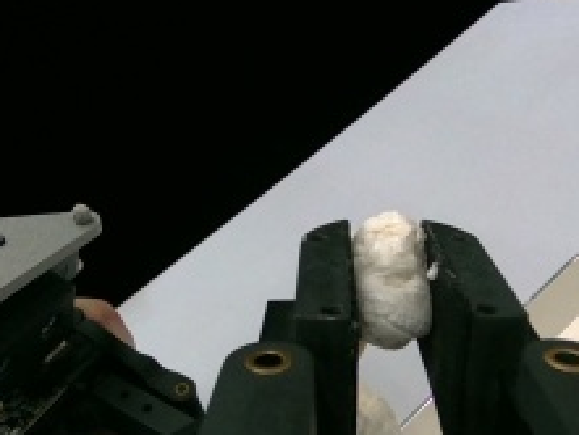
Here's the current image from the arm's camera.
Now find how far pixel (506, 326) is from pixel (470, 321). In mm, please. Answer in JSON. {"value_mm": 5}
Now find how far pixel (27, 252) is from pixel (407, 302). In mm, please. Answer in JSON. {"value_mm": 122}
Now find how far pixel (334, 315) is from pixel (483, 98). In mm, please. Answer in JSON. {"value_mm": 384}
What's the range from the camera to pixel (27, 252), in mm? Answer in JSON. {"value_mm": 169}
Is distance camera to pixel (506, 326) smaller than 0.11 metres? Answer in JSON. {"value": true}
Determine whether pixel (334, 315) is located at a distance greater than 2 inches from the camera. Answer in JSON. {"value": true}
